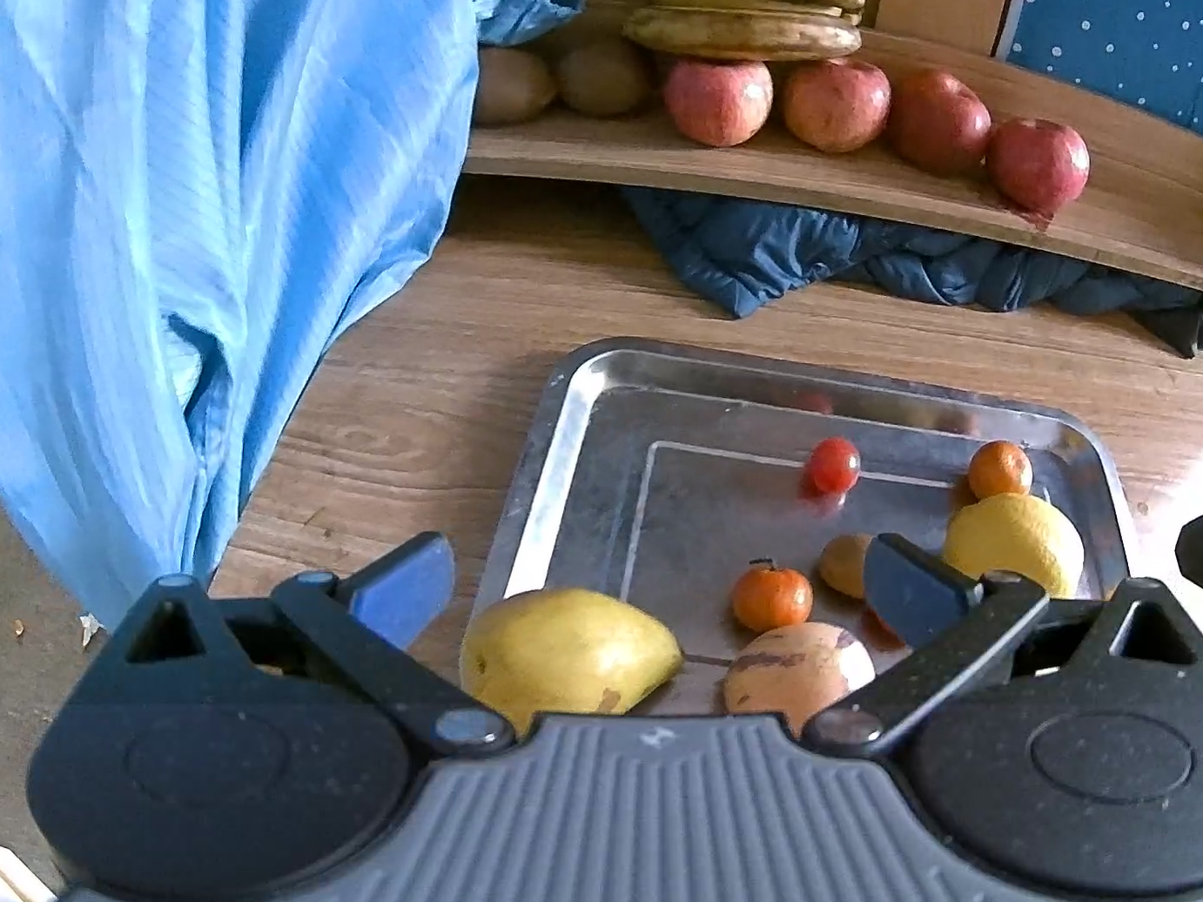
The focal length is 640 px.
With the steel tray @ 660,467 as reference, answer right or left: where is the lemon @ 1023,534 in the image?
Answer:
right
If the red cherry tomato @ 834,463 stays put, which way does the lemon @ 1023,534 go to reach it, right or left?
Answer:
left
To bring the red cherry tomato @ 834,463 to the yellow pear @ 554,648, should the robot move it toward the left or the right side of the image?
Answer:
left
